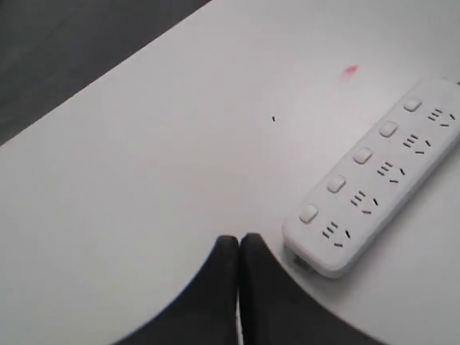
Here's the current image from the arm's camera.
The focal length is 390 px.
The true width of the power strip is 74 mm.
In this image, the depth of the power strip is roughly 388 mm.
